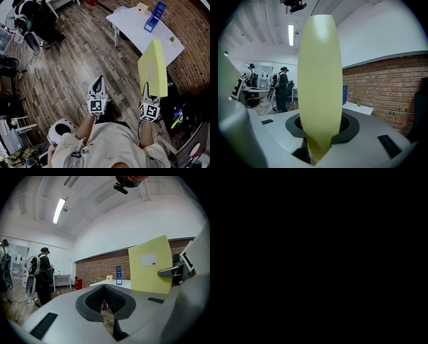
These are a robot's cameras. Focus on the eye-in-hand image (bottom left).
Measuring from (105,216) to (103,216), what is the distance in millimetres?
156

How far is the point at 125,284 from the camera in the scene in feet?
2.263

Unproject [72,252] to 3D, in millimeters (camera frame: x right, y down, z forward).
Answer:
(-1975, -483, 2683)

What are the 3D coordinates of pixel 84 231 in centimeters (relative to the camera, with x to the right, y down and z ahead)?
(-102.5, -147.8, 218.5)

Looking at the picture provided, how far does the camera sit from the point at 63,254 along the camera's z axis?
2283mm

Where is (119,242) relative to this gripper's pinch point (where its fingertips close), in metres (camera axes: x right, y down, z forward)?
(0.306, -0.451, 0.938)

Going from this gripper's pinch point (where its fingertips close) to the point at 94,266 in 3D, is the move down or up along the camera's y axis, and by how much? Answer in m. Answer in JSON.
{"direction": "down", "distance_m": 0.170}

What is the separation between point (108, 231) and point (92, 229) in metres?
0.885

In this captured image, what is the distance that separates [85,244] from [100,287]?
2087mm

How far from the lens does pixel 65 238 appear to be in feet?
7.751

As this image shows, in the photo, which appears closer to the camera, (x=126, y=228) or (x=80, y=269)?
(x=126, y=228)

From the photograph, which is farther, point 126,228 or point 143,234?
point 126,228

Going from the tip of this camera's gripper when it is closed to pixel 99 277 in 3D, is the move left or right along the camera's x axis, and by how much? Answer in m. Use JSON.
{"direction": "left", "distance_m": 0.158}

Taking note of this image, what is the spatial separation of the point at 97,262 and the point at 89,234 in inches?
46.81

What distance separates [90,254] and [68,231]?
7.748 feet

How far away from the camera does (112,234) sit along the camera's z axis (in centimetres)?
117.1

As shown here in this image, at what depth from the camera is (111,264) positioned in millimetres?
1276

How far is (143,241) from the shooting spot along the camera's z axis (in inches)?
29.44

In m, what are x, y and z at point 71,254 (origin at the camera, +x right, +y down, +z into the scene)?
(-2.009, -0.355, 2.606)

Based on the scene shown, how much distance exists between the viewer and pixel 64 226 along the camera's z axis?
1.874 m

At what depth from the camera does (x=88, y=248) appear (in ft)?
5.635

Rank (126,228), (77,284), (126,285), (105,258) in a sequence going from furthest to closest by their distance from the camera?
(77,284), (105,258), (126,228), (126,285)

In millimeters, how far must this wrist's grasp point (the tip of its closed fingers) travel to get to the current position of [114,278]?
1156

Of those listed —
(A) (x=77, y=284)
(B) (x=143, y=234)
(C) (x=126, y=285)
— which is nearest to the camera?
(C) (x=126, y=285)

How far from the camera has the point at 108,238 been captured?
4.028 feet

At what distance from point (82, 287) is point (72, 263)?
4.869ft
